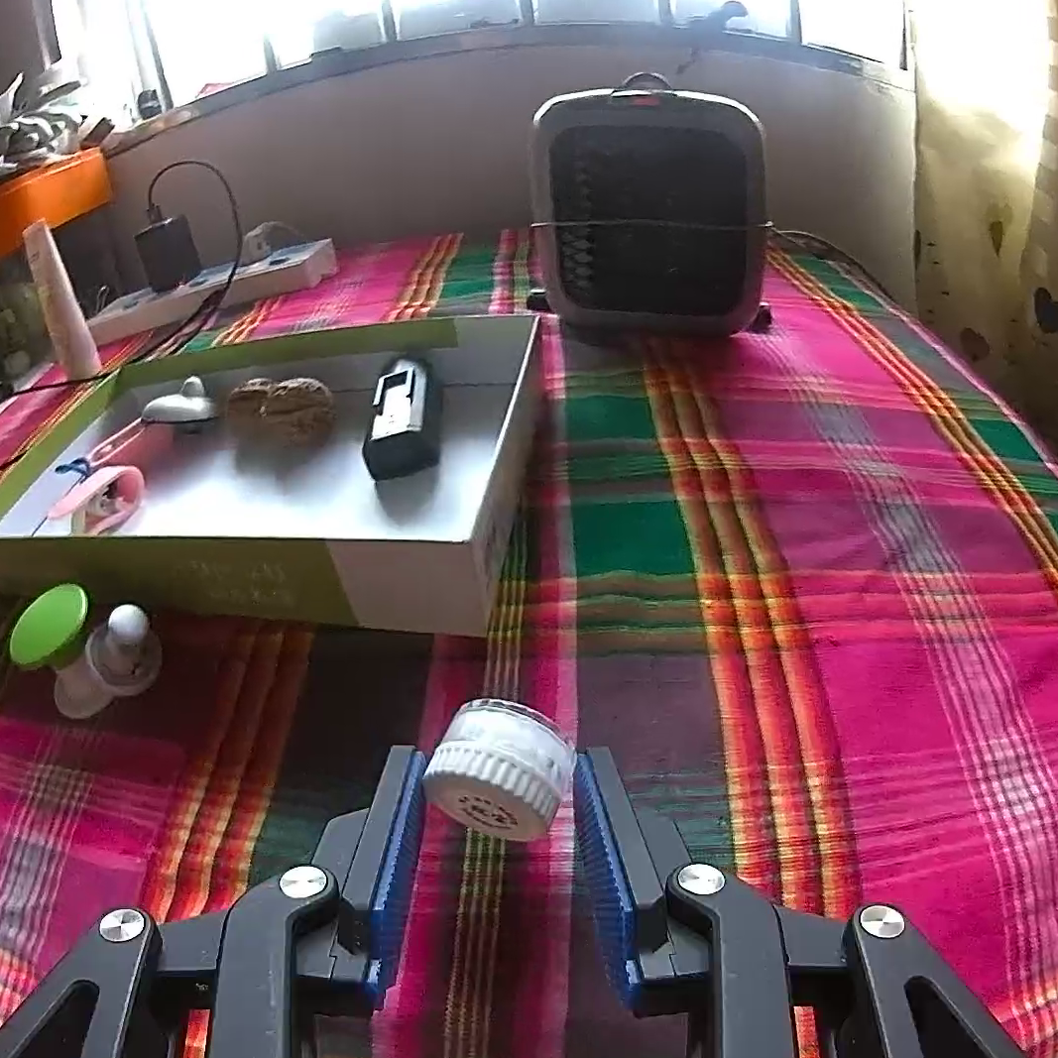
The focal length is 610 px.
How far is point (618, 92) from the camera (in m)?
0.207
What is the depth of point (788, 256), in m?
0.409
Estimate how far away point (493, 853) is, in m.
0.128
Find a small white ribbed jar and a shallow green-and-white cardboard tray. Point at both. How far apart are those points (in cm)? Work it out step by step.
Small white ribbed jar: at (499, 772), depth ≈ 10.4 cm
Shallow green-and-white cardboard tray: at (400, 581), depth ≈ 15.6 cm
Offset in the image plane ≈ 4.4 cm
Depth offset = 15.6 − 10.4 = 5.2 cm
Total distance = √(offset in the image plane² + depth offset²) = √(4.4² + 5.2²) = 6.8 cm
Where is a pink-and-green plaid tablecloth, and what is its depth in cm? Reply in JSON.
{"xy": [846, 561], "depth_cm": 17.2}
